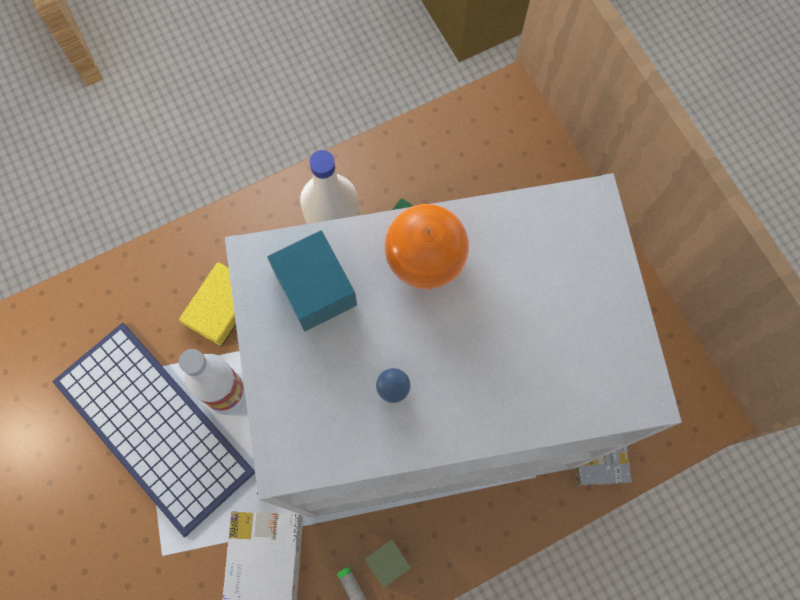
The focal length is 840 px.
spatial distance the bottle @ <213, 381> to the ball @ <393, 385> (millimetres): 410
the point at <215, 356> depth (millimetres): 1098
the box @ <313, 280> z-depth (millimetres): 744
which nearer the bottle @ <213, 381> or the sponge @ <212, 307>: bottle
